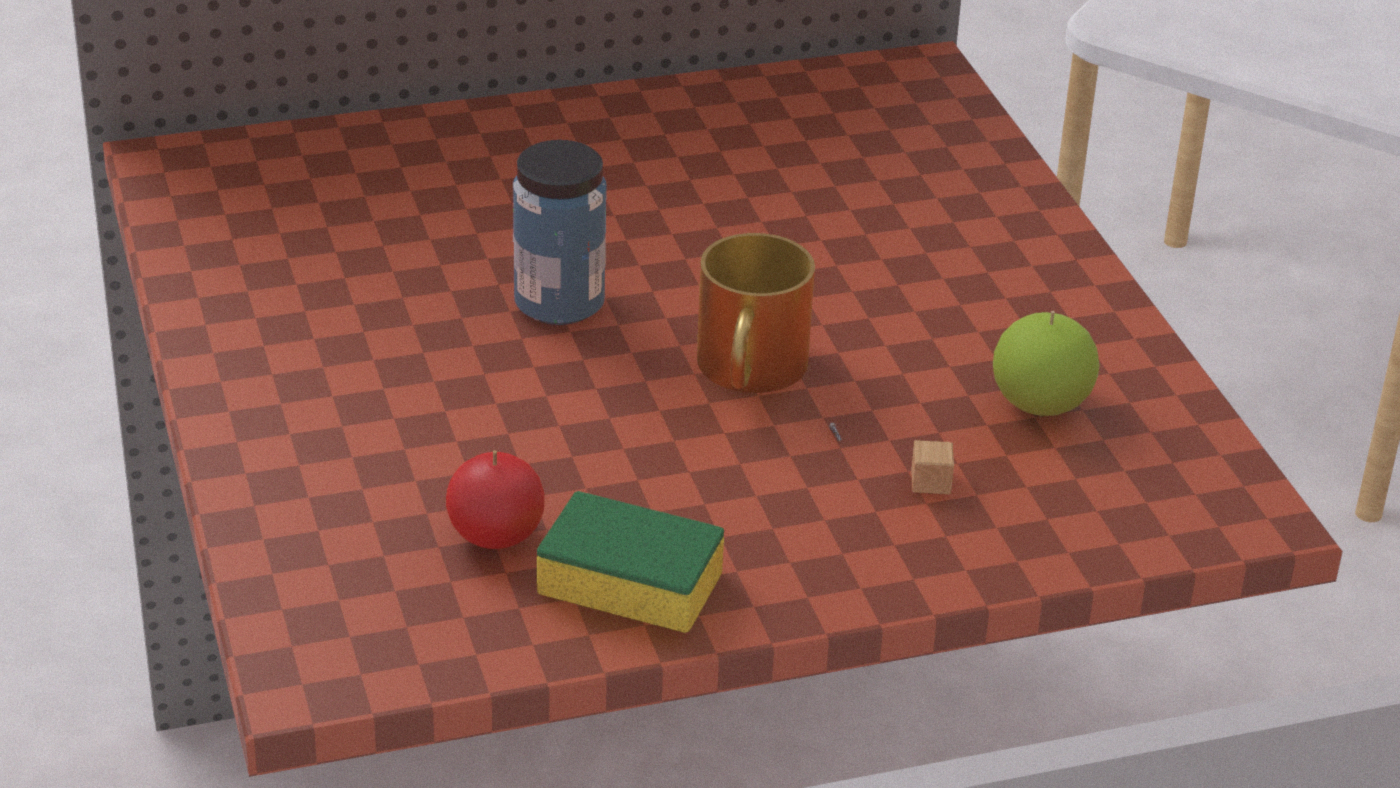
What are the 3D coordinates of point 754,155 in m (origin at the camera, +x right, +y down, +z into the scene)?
(0.043, -0.190, 2.159)

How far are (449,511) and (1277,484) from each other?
22.00 inches

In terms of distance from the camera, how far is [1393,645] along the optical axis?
8.828 feet

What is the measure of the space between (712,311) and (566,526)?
234 mm

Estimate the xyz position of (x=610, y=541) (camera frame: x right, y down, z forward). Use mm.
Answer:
(-56, 92, 1703)

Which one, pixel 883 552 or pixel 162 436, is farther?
pixel 162 436

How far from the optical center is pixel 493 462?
1.73m

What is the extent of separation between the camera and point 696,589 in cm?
168.3

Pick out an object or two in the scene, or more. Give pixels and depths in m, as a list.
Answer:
- jar [559,232]: 1.905 m
- cube [932,467]: 1.800 m

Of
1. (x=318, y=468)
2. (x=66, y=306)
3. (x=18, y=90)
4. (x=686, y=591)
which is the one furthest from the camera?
(x=18, y=90)

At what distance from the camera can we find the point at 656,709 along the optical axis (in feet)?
8.47

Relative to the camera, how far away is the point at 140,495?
237.2 cm

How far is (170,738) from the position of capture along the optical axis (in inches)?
99.47

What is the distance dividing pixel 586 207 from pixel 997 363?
30.6 centimetres

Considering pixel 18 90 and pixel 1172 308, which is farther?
pixel 18 90

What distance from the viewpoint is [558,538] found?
1.70 meters

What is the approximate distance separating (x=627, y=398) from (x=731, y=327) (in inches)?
3.50

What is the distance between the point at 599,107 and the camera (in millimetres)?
2213
